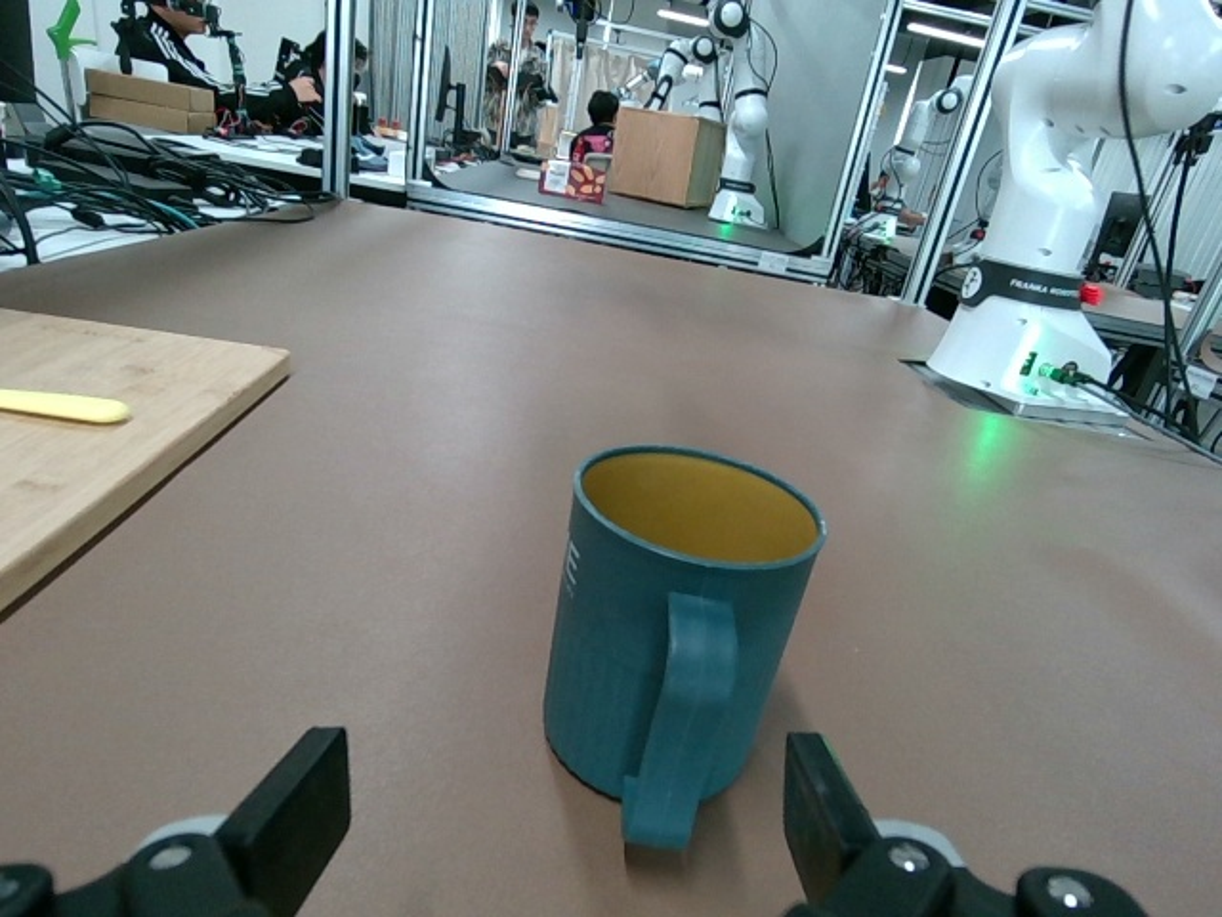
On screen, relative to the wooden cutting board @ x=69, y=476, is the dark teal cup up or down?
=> down
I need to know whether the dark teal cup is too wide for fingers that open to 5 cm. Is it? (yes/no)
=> yes
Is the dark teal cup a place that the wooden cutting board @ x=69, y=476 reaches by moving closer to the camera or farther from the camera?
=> closer
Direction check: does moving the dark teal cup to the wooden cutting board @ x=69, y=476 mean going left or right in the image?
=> left
